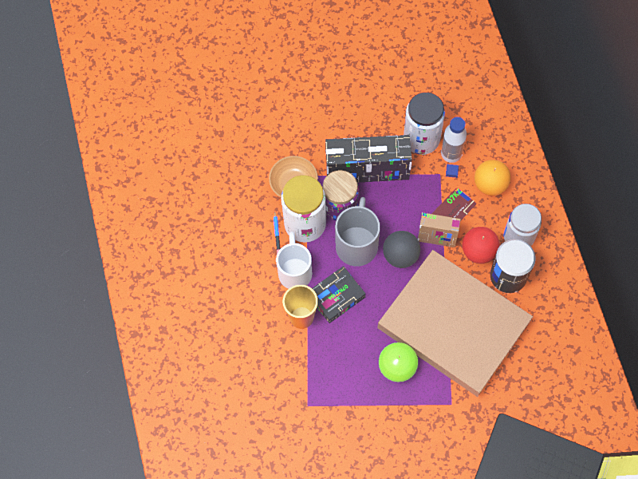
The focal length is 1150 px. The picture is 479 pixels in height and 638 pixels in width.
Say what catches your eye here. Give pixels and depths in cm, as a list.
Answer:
- mug (293, 264): 229.3 cm

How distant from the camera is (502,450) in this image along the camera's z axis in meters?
2.144

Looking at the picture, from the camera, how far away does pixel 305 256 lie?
225.9cm

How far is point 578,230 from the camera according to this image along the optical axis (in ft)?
9.232

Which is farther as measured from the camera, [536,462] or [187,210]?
[187,210]

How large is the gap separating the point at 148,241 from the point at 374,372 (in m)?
0.527

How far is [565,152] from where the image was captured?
2.764m

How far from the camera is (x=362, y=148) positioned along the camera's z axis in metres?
2.284

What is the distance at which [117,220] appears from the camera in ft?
7.683

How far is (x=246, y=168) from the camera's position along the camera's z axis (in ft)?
7.807

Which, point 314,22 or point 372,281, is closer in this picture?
point 372,281

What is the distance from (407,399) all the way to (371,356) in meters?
0.109

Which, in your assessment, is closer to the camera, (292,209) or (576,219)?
(292,209)

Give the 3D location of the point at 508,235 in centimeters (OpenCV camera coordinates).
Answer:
(37.3, -0.9, 226.8)

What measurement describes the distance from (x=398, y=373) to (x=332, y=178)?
0.403m

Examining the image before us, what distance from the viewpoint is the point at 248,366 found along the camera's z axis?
2.225 metres

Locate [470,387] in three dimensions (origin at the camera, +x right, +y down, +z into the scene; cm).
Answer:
(28.6, 27.8, 216.7)

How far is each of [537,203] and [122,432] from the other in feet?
3.925
